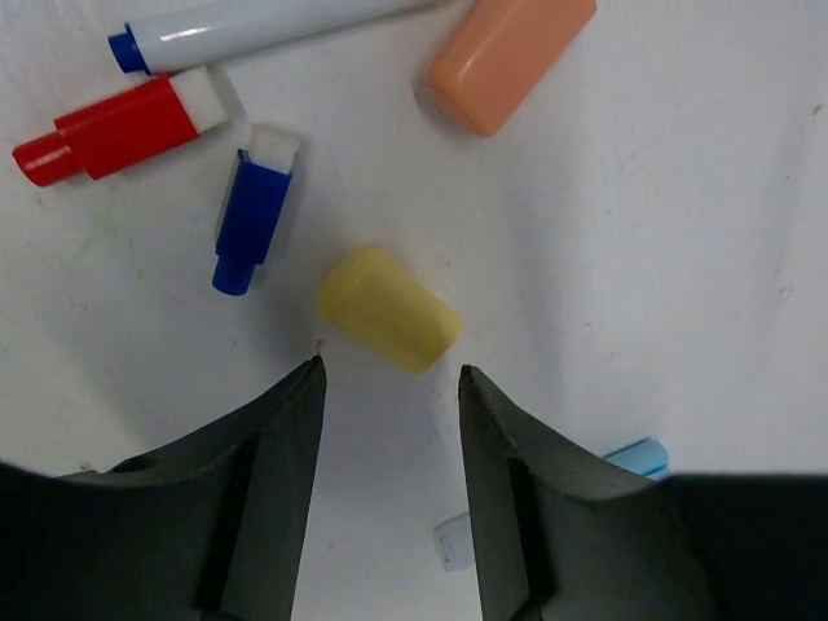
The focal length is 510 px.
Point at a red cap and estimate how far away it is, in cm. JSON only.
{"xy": [118, 127], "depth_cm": 10.0}
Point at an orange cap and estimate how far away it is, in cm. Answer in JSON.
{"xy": [511, 58], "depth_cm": 11.4}
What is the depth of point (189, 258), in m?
0.128
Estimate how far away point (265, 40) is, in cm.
10.9
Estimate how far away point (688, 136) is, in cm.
16.4
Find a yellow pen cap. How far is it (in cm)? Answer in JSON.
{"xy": [390, 309], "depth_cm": 13.6}
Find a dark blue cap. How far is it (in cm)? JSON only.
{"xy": [252, 214], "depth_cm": 11.6}
